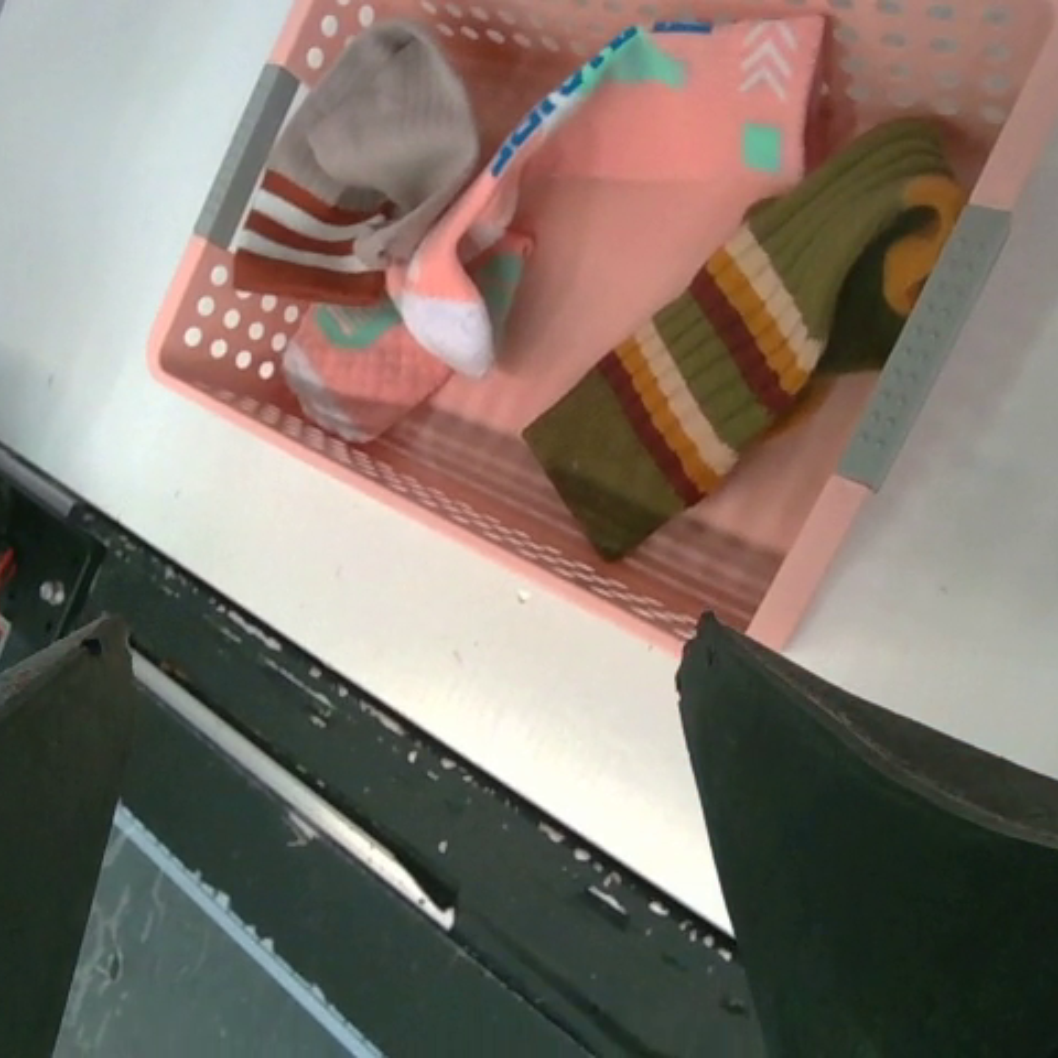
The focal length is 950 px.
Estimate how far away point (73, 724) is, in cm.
11.9
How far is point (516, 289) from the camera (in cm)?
41.4
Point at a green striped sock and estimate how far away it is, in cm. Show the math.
Location: (743, 342)
Edges: (553, 484), (955, 182)
Apparent size = sqrt((955 - 553)^2 + (484 - 182)^2) = 503 px
True size ≈ 17.1 cm
Depth = focal length * true size / apparent size = 950 * 17.1 / 503 = 32.3 cm
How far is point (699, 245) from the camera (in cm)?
37.2
